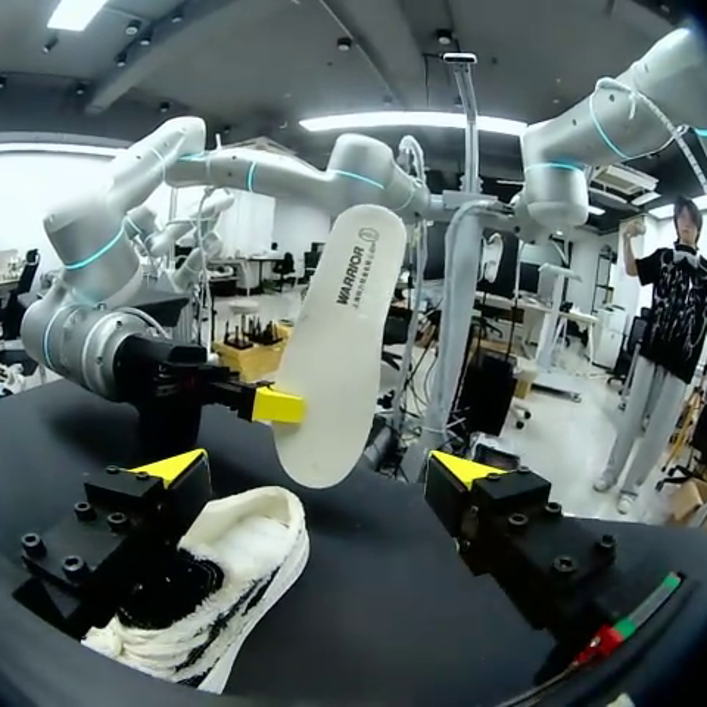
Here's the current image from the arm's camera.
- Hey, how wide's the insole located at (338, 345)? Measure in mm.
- Around 76 millimeters
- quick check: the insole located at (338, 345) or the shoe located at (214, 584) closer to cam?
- The shoe
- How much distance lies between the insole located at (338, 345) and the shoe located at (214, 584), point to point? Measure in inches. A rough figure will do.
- Around 8 inches
